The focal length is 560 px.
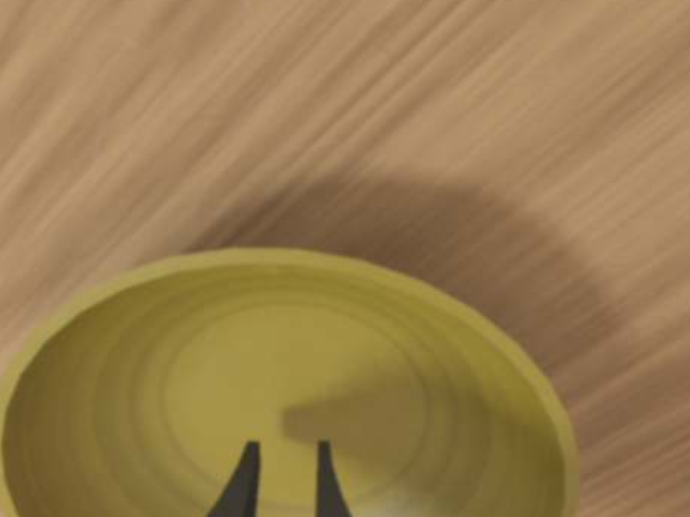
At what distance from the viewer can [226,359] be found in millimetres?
144

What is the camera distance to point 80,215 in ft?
0.428

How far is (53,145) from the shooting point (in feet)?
0.403

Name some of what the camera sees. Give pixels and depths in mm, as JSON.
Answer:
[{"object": "bowl", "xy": [285, 375], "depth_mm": 146}]

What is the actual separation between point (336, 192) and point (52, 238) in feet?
0.227

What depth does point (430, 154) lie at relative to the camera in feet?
0.398

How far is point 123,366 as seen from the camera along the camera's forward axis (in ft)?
0.450

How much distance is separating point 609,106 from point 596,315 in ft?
0.169

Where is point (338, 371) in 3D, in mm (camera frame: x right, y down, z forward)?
(-2, 29, 145)

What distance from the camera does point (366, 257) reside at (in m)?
0.134

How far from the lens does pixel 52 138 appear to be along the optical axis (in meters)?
0.122

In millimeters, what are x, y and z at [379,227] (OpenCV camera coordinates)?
(8, -7, 130)

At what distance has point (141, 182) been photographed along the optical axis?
4.97 inches
